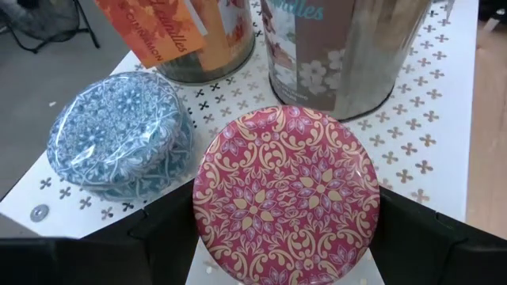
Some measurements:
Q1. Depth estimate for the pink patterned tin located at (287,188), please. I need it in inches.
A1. 3.3in.

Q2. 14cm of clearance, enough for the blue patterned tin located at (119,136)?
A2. Yes.

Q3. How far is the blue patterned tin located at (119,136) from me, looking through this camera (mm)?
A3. 109mm.

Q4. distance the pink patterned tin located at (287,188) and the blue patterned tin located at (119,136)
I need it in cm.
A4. 7.6cm.

